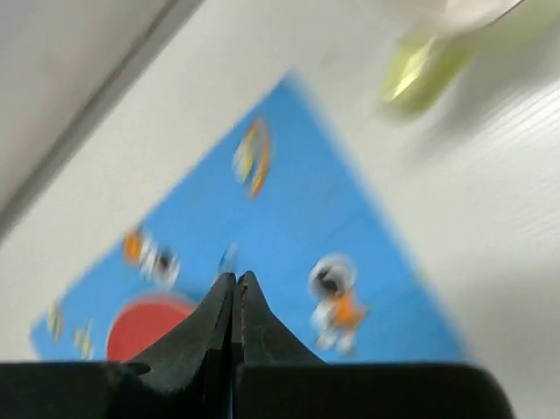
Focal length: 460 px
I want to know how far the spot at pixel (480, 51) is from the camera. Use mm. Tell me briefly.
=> About 280 mm from the camera.
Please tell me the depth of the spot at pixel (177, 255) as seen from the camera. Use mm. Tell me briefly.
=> Roughly 444 mm from the viewpoint.
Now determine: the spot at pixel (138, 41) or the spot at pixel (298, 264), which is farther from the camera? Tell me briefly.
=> The spot at pixel (138, 41) lies farther out.
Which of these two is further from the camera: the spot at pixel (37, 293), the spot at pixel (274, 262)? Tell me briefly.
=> Looks like the spot at pixel (37, 293).
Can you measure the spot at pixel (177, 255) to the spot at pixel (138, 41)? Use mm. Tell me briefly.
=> Roughly 213 mm.
